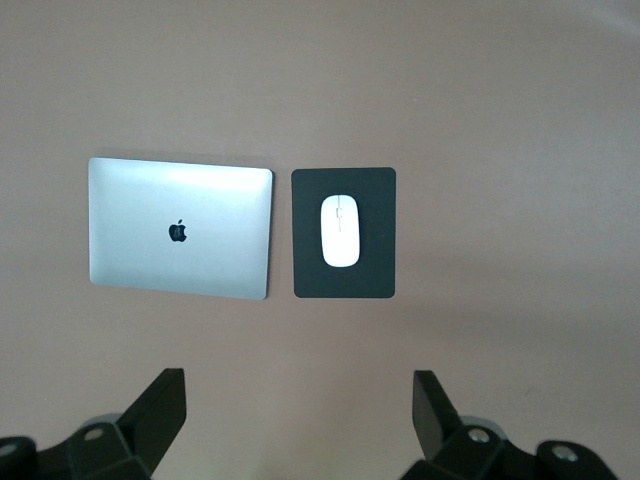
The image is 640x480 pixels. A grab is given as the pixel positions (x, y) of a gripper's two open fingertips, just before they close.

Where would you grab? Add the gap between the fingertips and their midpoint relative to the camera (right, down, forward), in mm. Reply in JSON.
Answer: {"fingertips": [[316, 230], [364, 229]], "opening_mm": 77, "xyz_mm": [28, -22, 616]}

